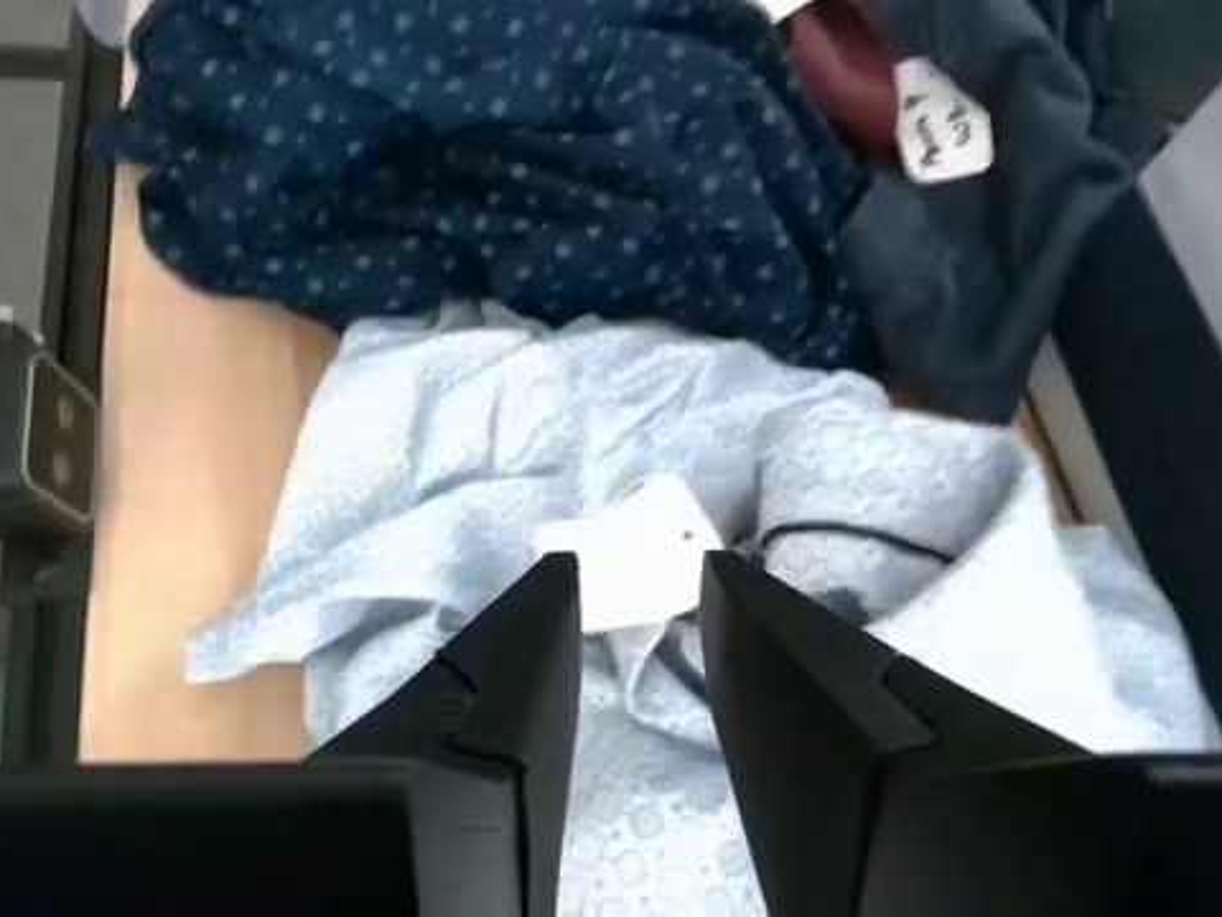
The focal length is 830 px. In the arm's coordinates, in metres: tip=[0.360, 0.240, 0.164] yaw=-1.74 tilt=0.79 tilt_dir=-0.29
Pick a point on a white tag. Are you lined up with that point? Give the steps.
White tag: pixel (622, 546)
Where the gripper would land, going straight down: (545, 738)
Error right in the image ≈ 0.013 m
Error up in the image ≈ 0.043 m
Image right, in the arm's axes = (cos(yaw), sin(yaw)) = (cos(-1.74), sin(-1.74)) = (-0.168, -0.986)
Image up, in the arm's axes = (-sin(yaw), cos(yaw)) = (0.986, -0.168)
Move = error right · image right + error up · image up = 0.013 · (-0.168, -0.986) + 0.043 · (0.986, -0.168) = (0.040, -0.020) m
Target = tip + move = (0.360, 0.240) + (0.040, -0.020) = (0.400, 0.220) m
Length of the move = √(0.040² + (-0.020)²) = 0.045 m
Lined up (within 0.02 m)? 0.045 ≥ 0.02, so no
